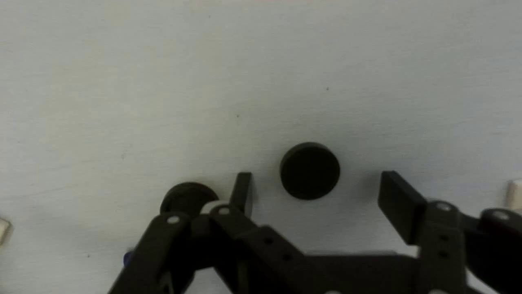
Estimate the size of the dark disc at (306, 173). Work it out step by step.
Actual size ≈ 3.1 cm
Opposite edges: (288, 192), (330, 150)
Size in pixels = sqrt((330 - 288)^2 + (192 - 150)^2) = 59 px
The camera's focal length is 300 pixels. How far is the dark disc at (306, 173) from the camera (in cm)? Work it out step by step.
Distance = focal length * actual size / size in pixels = 300 * 3.1 / 59 = 15.8 cm
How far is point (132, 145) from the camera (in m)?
0.15
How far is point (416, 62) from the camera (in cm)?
14.2
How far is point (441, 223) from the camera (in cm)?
10.6
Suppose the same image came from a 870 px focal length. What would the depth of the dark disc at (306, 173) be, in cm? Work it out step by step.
Distance = focal length * actual size / size in pixels = 870 * 3.1 / 59 = 45.7 cm
